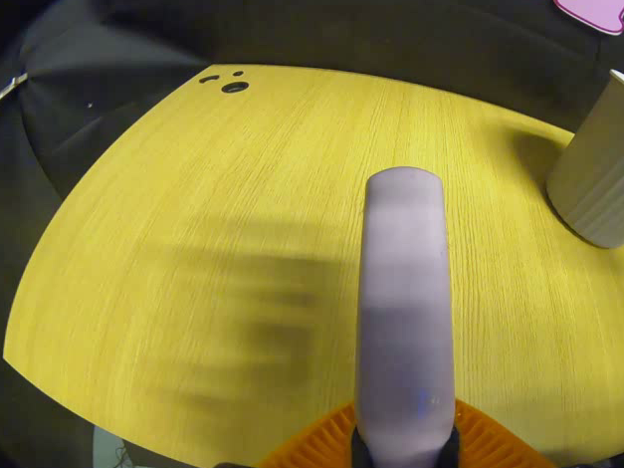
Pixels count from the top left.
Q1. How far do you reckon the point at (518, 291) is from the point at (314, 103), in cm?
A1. They're about 46.6 cm apart.

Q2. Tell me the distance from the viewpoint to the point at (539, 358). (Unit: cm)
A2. 24.2 cm, roughly.

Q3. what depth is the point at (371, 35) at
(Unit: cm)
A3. Close to 49.2 cm.

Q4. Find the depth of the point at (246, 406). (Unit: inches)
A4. 9.4 in.

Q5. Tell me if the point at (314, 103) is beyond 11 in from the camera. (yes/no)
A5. yes

